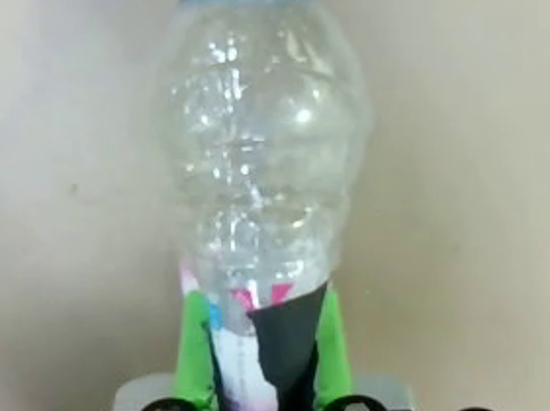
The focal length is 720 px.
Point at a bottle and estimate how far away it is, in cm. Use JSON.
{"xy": [263, 106], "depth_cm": 13.3}
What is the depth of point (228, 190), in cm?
13.3
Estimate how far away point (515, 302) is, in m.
0.196
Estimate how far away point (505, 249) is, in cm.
19.3
